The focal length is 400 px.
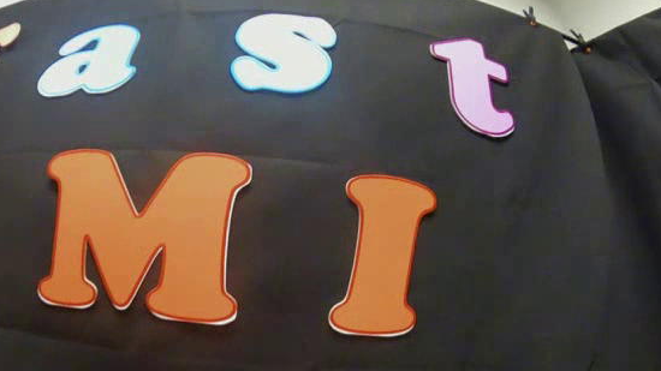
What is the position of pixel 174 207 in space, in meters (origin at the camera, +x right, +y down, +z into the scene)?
(-0.245, 0.032, 0.576)

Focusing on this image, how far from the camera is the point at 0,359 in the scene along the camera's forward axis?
1.519 feet

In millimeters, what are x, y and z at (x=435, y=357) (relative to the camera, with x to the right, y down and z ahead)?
(211, 341, 631)

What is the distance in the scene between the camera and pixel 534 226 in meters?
0.717

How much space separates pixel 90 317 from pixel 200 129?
1.367ft

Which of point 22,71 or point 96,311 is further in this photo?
point 22,71

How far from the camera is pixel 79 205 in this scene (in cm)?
54.8

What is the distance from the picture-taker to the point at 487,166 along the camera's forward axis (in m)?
0.716

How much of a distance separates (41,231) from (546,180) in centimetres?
99.2

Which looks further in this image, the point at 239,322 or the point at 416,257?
the point at 416,257

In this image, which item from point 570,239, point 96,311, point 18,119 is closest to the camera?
point 96,311

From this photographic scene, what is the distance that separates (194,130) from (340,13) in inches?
16.68

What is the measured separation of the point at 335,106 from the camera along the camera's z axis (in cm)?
67.9

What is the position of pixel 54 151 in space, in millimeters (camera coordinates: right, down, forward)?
(-486, -108, 576)

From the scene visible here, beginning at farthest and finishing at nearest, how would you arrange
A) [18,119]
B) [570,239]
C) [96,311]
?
[570,239], [18,119], [96,311]

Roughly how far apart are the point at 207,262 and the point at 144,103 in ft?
1.149

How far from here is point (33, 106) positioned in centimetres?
60.5

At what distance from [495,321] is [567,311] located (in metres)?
0.207

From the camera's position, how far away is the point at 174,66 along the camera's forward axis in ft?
2.182

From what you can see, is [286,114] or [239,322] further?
[286,114]

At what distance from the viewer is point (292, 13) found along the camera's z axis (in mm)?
735

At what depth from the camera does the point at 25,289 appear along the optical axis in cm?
50.4

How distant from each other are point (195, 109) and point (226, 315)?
1.330 feet
